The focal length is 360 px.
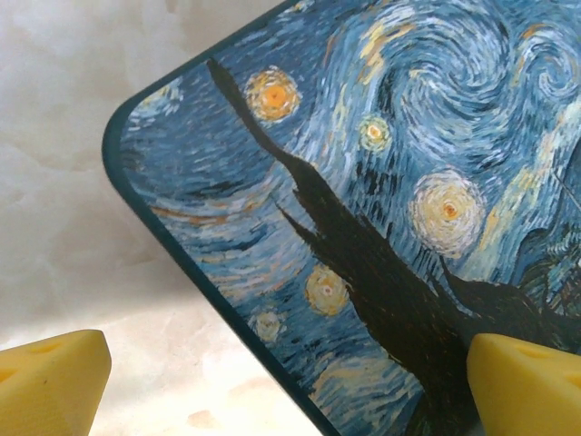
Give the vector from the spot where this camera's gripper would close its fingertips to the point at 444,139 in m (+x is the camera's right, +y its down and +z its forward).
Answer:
(0.042, -0.056, 0.002)

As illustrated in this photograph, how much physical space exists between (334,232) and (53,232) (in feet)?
0.366

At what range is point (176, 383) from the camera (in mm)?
142

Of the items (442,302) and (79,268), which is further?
(79,268)

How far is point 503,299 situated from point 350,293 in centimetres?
4.5

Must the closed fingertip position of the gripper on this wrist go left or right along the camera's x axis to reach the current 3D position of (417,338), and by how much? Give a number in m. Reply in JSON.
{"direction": "right", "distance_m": 0.032}

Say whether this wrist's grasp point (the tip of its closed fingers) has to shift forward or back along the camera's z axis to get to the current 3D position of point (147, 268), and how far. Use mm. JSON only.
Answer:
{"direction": "forward", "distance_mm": 49}

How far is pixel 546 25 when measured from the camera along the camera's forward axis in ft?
0.341

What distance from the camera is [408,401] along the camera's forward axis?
0.282 ft

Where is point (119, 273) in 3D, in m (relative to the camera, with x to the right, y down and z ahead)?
(-0.065, 0.021, 0.140)

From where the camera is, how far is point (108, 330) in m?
0.137

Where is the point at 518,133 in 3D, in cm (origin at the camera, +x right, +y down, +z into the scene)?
(6.7, -2.5, 10.1)

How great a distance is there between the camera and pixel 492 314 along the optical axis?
0.310 ft

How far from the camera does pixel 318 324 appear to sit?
0.082 m

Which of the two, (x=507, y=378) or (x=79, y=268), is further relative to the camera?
(x=79, y=268)

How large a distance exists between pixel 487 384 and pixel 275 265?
59 mm

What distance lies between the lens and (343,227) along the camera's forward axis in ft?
0.282

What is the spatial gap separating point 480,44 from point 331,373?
0.097 metres

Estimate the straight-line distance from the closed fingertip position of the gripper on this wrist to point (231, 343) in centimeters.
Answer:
6.3

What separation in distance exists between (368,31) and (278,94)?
3.1cm

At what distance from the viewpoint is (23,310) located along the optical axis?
0.427 ft

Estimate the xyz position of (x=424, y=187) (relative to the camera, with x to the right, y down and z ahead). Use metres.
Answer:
(0.036, -0.009, 0.093)

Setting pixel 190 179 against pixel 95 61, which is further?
pixel 95 61

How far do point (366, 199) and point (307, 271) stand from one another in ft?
0.076

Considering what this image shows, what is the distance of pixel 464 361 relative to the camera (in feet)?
0.299
